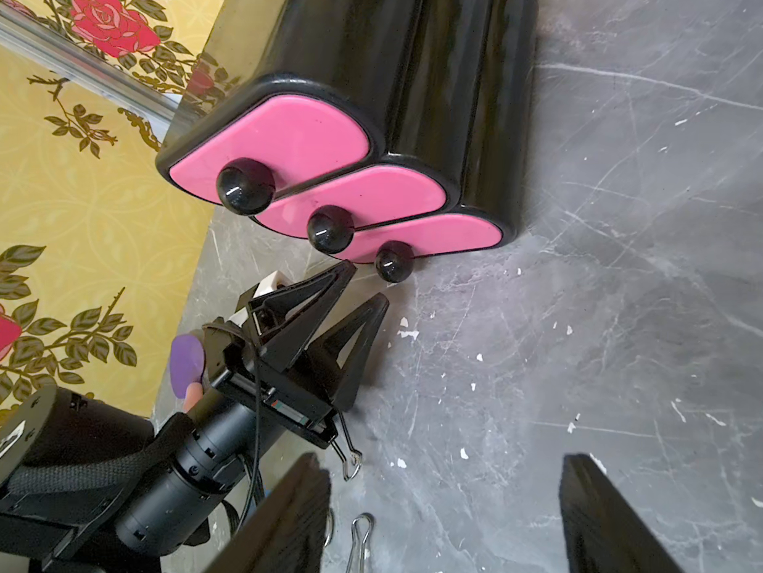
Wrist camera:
offset from gripper axis to the black knob at (245, 178): left: 10.7 centimeters, then up: 1.2 centimeters
camera-to-black knob at (245, 178) distance: 23.1 centimeters
